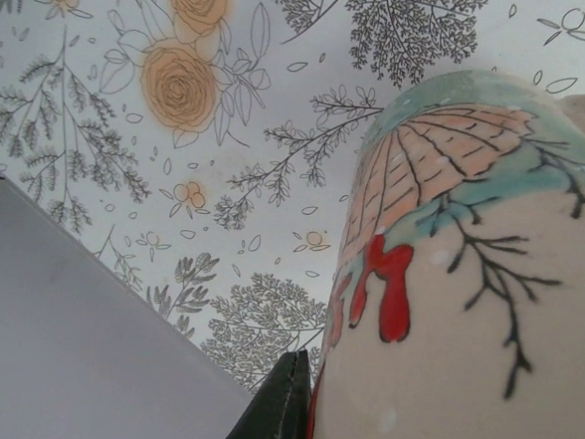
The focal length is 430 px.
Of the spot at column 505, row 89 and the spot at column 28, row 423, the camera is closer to the spot at column 505, row 89.
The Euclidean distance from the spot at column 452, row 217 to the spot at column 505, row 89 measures 0.089 m.
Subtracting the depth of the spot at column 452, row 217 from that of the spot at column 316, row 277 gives 0.143 m.
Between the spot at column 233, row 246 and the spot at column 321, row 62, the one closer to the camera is the spot at column 321, row 62.
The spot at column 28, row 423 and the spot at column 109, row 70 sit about 0.193 m from each other.
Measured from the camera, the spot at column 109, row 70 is 0.209 m away.
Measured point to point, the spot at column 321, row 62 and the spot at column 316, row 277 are 0.099 m apart.
